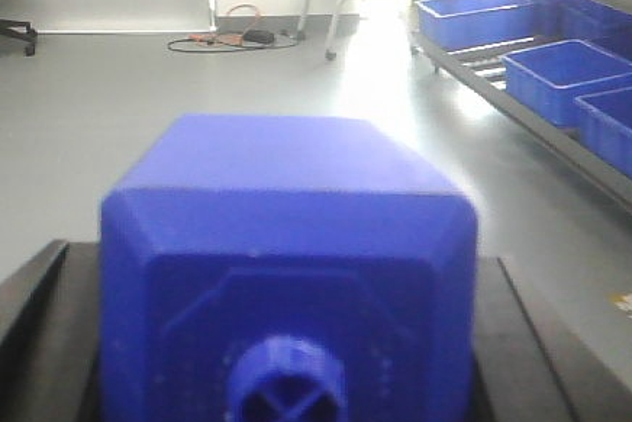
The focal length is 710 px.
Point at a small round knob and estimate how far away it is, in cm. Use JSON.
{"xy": [286, 405], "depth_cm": 7.2}
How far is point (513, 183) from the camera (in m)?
2.32
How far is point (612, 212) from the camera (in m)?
2.16
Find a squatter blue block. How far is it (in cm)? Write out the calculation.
Location: (286, 247)
Endpoints: (101, 316), (473, 319)
Size in pixels = sqrt((473 - 101)^2 + (319 - 316)^2) = 372 px
True size ≈ 4.2 cm
Distance from the camera = focal length * true size / size in pixels = 710 * 4.2 / 372 = 8.0 cm
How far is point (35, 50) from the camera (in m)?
3.49
